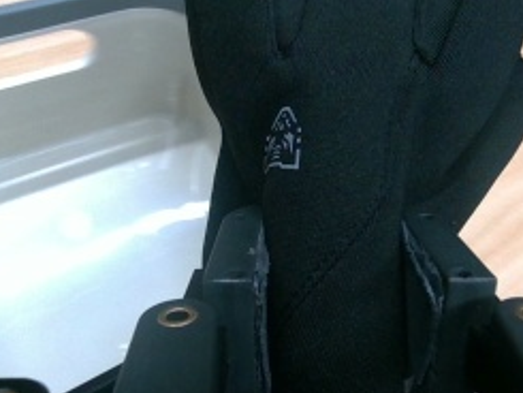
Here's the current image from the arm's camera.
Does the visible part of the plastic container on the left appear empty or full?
The visible part of the container appears empty.
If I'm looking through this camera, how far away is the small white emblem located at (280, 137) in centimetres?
9.7 cm.
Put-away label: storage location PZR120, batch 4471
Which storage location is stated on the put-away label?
PZR120
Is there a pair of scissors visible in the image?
No, there are no scissors visible.
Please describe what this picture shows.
A black glove with a small pale logo lies between the jaws of a dark gripper, beside a pale plastic container on a wood-coloured surface.
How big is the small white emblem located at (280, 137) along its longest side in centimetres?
1.3 cm.
